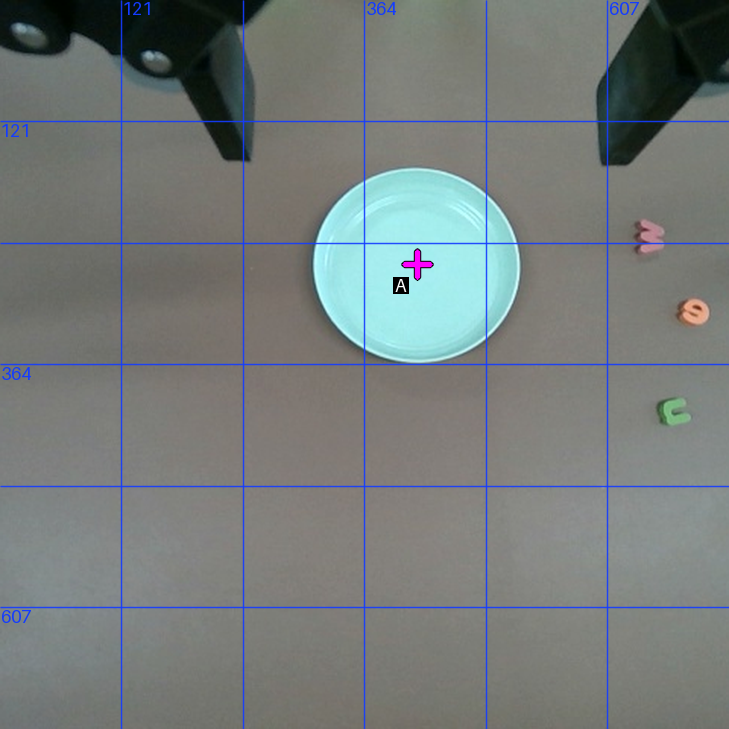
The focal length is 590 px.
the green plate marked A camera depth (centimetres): 58.5
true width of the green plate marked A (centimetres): 19.9
